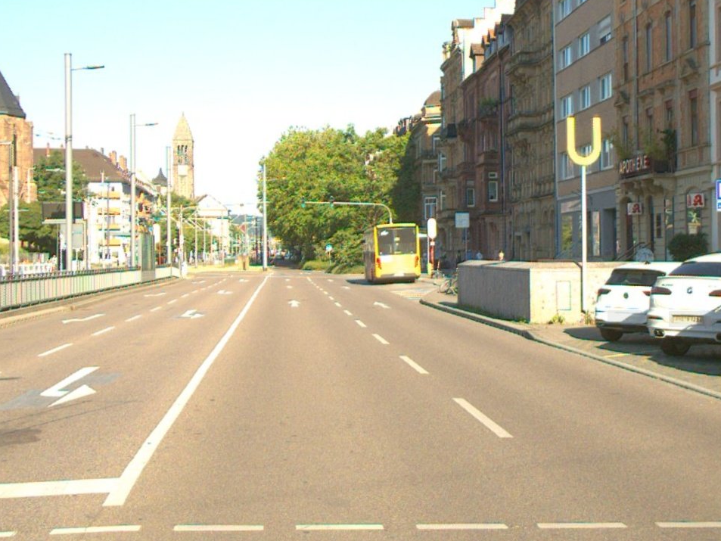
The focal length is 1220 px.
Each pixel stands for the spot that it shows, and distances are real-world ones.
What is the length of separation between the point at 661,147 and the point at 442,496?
45477 millimetres

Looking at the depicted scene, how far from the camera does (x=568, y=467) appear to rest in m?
9.00

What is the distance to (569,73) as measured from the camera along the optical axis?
6984 cm

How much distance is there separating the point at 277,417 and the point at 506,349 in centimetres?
970

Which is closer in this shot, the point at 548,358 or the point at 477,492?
the point at 477,492

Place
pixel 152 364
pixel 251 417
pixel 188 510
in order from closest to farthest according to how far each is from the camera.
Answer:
pixel 188 510
pixel 251 417
pixel 152 364

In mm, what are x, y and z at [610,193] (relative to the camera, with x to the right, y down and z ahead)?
(12735, -3738, 61669)

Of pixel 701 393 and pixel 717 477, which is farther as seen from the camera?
pixel 701 393

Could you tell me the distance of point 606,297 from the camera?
2271 centimetres

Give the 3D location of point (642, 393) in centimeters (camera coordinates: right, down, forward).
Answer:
(325, 135, 1403)

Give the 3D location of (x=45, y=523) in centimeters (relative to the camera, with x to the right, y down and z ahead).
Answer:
(-182, 140, 717)

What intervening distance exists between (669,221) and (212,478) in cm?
4700

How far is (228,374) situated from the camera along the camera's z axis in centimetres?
1604

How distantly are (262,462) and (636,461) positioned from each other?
2.83 meters

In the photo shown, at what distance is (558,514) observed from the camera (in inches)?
291

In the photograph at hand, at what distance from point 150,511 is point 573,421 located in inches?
207

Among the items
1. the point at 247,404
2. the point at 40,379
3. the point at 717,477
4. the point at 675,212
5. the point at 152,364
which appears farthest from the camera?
the point at 675,212

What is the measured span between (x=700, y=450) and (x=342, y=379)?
252 inches

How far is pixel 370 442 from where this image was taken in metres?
10.1

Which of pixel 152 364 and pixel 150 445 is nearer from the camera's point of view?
pixel 150 445

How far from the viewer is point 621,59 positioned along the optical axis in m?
58.8

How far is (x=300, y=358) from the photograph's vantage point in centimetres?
1883

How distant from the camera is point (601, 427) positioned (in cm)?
1124
